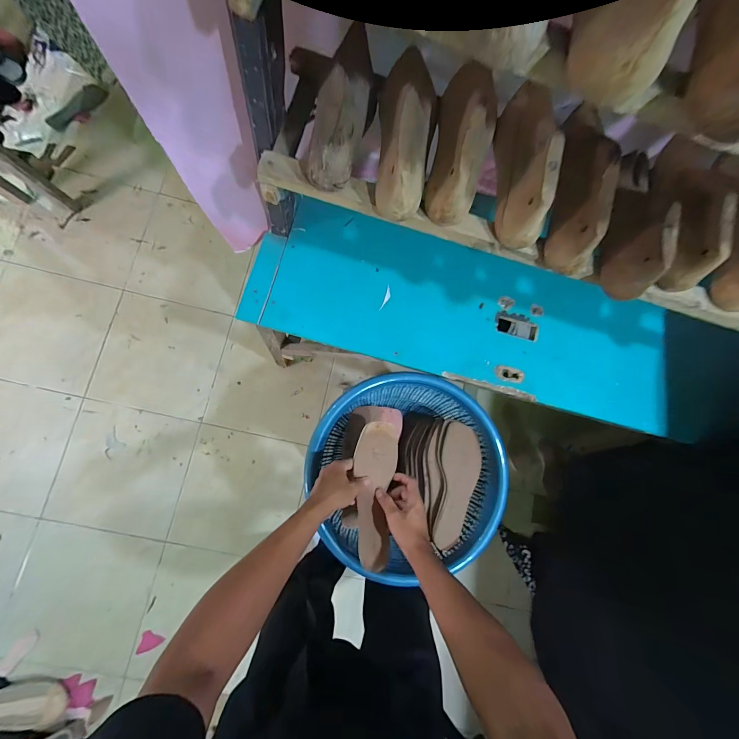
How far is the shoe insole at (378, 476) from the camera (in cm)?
57.9
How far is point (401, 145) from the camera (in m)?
0.364
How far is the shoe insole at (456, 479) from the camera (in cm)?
68.0
